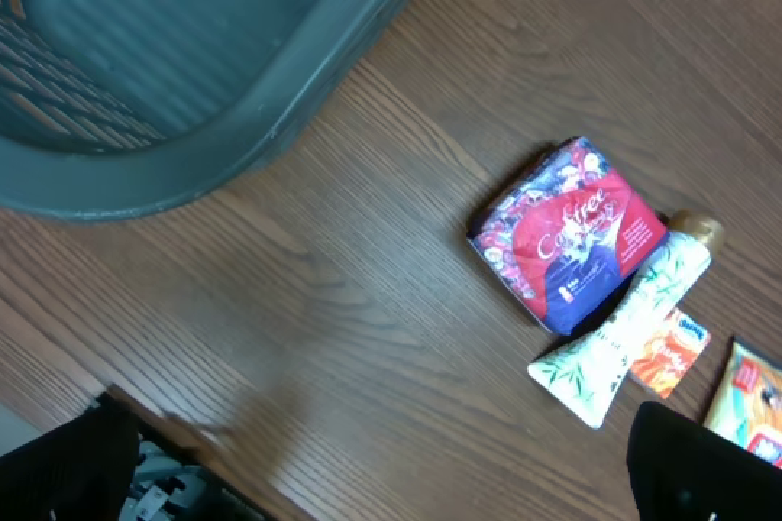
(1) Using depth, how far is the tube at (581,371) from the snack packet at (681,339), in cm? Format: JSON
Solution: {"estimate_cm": 10.7}
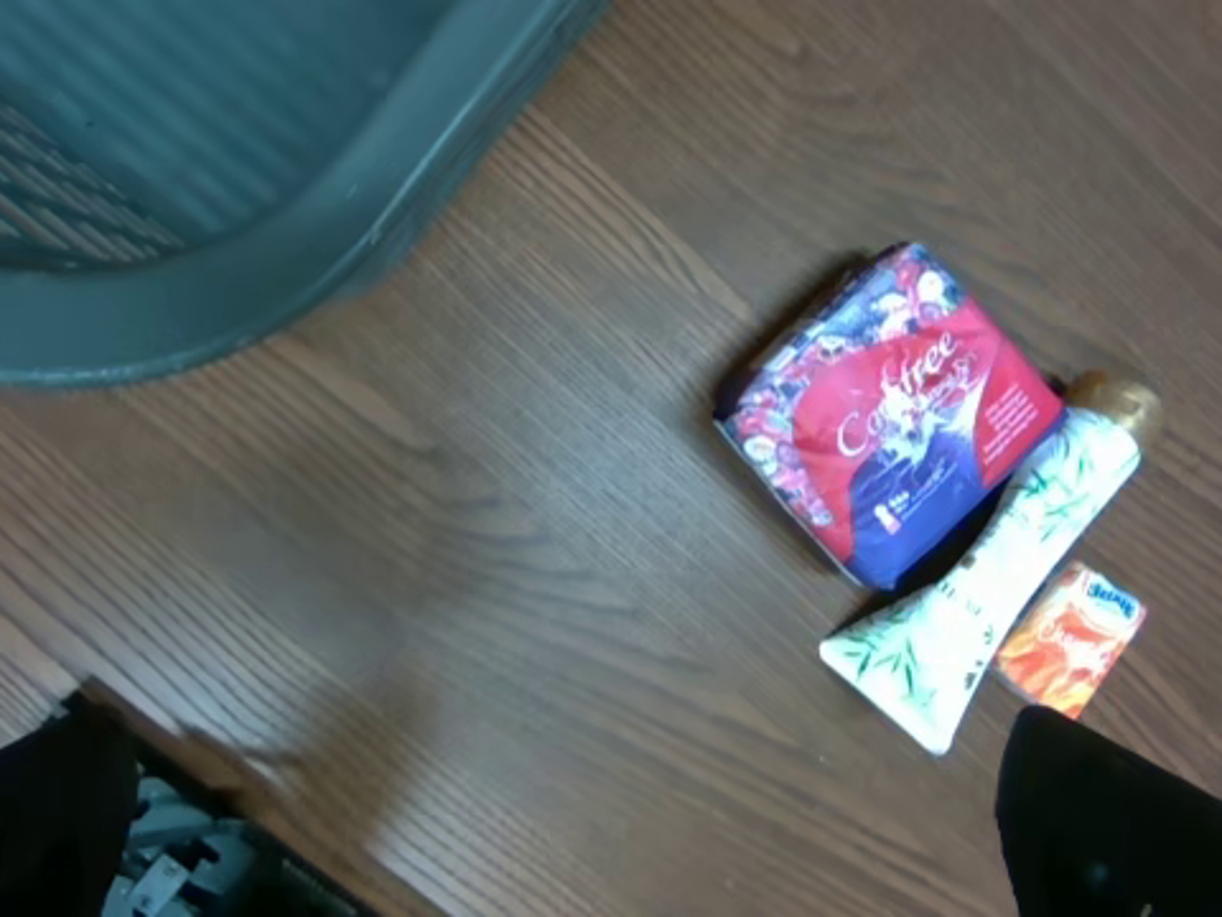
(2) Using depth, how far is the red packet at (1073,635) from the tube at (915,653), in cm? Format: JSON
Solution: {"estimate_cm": 9.5}
